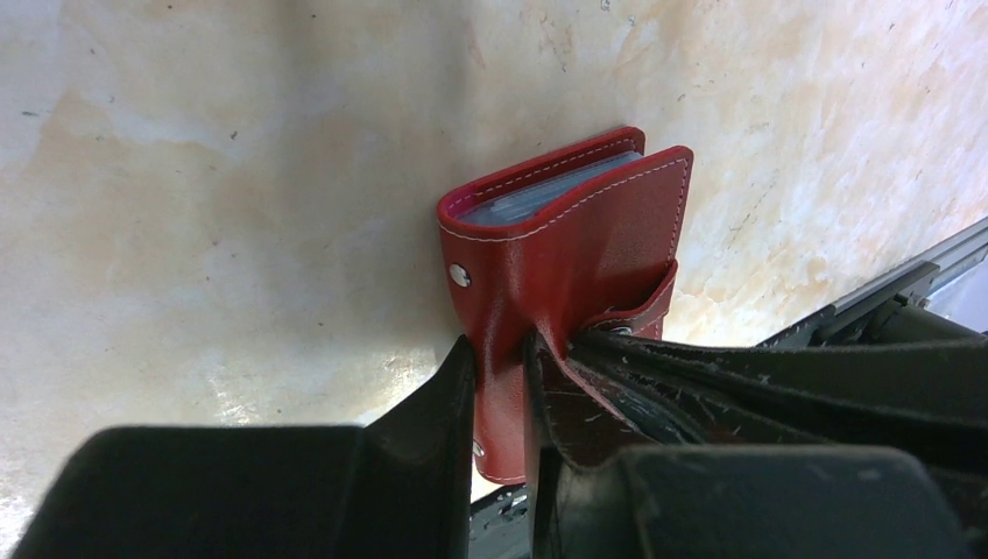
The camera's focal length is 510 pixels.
### Is the holder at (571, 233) less than 20 millimetres from where the fingers end? Reply YES or NO.
NO

